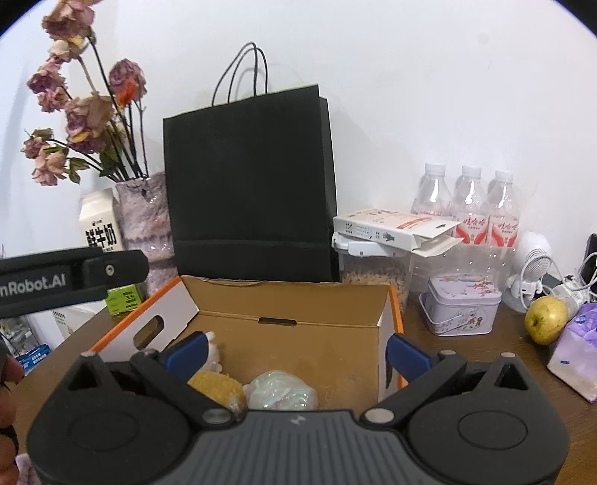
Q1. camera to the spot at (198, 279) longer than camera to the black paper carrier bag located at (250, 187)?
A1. Yes

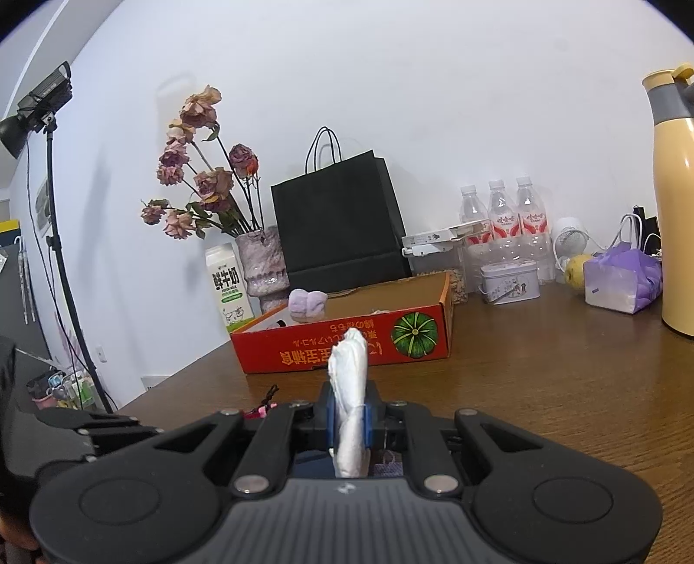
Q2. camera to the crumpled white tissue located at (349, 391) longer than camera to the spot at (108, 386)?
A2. No

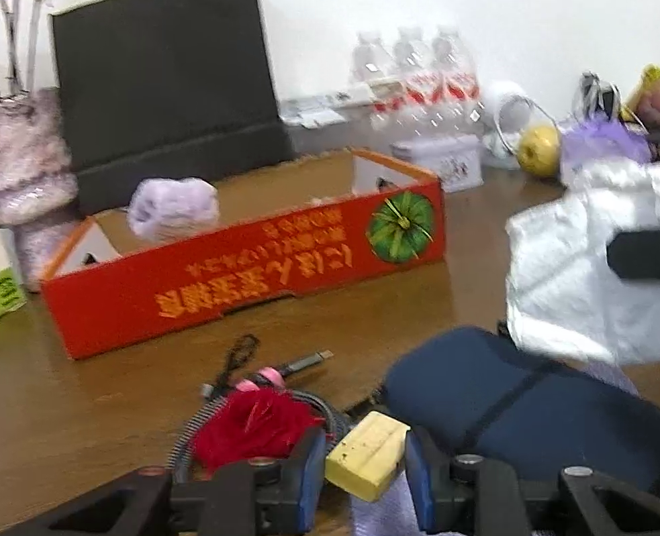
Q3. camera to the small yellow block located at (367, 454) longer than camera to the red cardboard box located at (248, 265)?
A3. No

